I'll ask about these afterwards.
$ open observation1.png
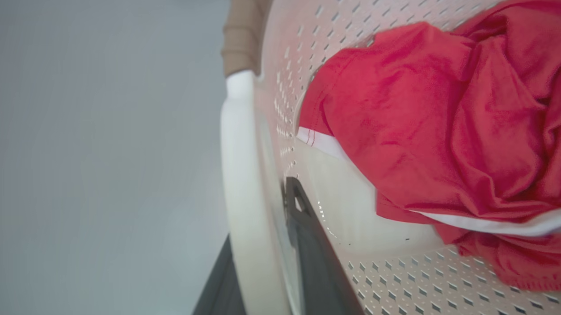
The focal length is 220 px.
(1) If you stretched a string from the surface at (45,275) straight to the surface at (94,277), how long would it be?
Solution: Looks like 5.0 cm.
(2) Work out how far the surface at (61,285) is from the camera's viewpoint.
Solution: The camera is 20.1 cm from the surface at (61,285).
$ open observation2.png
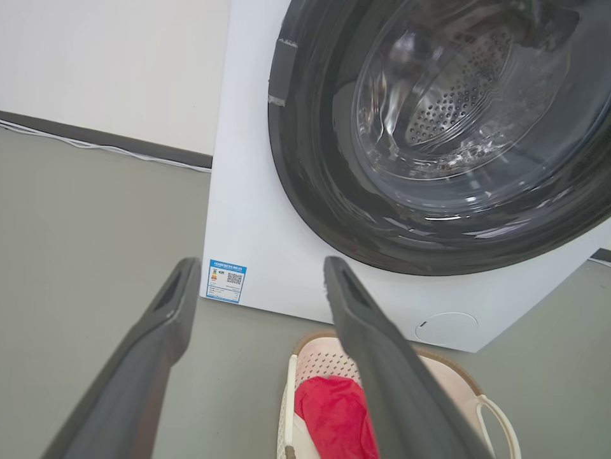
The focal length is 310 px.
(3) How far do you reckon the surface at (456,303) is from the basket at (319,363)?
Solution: My estimate is 27.9 cm.
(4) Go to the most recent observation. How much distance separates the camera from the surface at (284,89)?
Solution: The camera is 35.1 cm from the surface at (284,89).
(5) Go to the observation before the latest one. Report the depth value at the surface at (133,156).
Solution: Around 19.5 cm.
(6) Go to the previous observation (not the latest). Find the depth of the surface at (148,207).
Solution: It's roughly 20.0 cm from the lens.
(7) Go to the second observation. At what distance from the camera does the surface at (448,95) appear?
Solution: The camera is 42.4 cm from the surface at (448,95).
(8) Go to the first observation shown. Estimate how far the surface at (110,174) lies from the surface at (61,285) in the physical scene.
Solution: The distance is about 12.9 cm.
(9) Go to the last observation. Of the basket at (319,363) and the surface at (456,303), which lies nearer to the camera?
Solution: The basket at (319,363) is closer.
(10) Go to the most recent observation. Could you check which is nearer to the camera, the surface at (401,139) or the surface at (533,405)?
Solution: the surface at (401,139)
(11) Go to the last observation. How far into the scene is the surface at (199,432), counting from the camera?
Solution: About 44.6 cm from the camera.
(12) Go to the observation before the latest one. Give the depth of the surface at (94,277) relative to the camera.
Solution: The camera is 20.3 cm from the surface at (94,277).
